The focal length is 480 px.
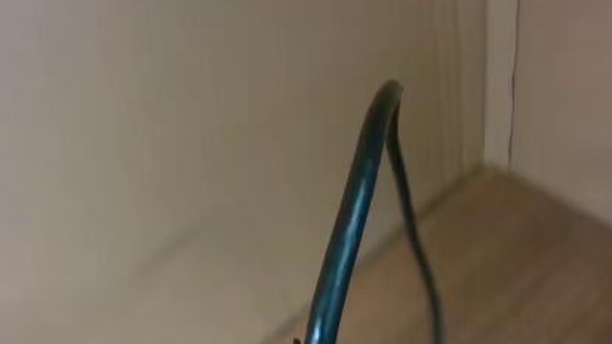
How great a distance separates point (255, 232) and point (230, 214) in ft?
0.115

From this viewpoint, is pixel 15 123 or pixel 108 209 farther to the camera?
pixel 108 209

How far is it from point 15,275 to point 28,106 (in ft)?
0.351

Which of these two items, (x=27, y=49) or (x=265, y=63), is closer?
(x=27, y=49)

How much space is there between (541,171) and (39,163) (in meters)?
0.444

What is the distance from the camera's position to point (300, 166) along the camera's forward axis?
0.388 m

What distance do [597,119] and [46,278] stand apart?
43.4cm

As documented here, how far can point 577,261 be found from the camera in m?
0.430

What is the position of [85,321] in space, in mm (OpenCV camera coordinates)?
(-154, 104, 330)

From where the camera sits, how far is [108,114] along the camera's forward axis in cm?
27.6

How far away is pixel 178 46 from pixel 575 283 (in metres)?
0.382

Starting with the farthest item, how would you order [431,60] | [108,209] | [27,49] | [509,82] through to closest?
1. [509,82]
2. [431,60]
3. [108,209]
4. [27,49]

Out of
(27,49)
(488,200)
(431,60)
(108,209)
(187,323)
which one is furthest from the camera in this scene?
(488,200)

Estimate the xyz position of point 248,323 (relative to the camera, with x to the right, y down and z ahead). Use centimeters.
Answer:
(-5.3, 14.1, 43.8)

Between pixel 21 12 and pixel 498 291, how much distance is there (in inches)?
16.24

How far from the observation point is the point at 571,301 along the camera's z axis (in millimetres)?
406

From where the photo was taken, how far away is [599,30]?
14.03 inches

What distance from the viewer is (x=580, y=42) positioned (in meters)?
0.375

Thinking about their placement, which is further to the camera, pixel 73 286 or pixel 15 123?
pixel 73 286

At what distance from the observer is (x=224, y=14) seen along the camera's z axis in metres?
0.289

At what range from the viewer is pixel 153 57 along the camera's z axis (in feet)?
0.905

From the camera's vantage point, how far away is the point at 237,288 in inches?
16.07

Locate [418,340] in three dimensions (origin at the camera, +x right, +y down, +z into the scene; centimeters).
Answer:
(10.0, 15.0, 41.9)
